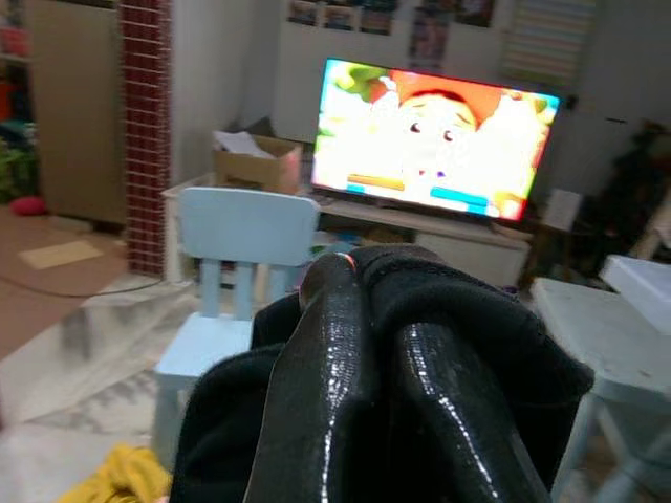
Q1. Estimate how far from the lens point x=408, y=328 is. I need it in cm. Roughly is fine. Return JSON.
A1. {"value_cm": 7}

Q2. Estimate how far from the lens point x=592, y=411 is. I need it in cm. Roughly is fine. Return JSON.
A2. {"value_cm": 84}

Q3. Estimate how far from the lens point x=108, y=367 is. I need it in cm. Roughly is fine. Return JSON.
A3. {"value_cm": 116}

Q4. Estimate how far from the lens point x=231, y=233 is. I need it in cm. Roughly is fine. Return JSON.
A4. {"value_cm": 101}

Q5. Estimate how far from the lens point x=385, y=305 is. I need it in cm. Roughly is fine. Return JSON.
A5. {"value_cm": 7}

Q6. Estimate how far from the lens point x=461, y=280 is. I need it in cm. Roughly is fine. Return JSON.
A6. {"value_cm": 7}

